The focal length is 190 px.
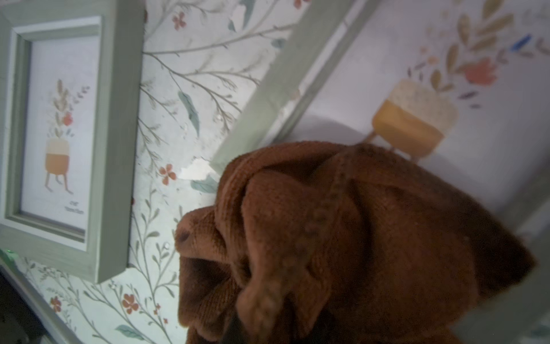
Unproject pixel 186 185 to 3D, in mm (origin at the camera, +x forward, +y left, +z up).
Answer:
(137, 61, -11)

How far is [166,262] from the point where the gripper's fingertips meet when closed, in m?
0.094

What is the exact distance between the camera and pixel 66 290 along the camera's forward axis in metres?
0.176

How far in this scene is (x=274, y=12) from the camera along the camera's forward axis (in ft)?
0.382

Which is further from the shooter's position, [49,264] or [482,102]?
[49,264]

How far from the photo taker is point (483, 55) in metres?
0.083

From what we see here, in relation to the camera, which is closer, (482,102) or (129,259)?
(482,102)

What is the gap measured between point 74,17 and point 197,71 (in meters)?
0.102

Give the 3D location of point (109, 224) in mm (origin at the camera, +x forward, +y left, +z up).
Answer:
(138, 116, -37)

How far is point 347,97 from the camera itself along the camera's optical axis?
0.099m

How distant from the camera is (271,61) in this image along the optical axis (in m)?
0.117

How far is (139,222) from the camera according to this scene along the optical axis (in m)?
0.150

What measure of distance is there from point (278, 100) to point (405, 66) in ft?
0.204

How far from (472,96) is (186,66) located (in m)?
0.162

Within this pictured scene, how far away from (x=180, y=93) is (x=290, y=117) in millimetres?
87

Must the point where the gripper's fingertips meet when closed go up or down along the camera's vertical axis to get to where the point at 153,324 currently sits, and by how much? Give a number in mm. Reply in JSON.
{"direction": "down", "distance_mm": 61}

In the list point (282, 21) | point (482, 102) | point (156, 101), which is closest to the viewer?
point (482, 102)

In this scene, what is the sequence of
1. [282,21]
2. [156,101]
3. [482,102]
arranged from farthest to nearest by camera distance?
[156,101] → [282,21] → [482,102]

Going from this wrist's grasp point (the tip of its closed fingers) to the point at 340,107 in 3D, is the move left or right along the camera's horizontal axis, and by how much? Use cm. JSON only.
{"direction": "right", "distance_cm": 3.5}

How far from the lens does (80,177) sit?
152 millimetres

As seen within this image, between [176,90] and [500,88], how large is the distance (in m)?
0.177

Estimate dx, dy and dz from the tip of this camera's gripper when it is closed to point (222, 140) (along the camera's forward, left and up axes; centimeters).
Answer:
(3.4, 3.4, 6.9)

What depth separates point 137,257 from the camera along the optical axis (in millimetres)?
151

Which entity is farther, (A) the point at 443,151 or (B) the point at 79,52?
(B) the point at 79,52

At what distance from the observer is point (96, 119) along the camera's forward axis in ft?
0.434

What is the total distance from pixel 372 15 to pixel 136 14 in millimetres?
160

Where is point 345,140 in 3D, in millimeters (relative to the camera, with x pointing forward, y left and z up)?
(99, -38, 13)
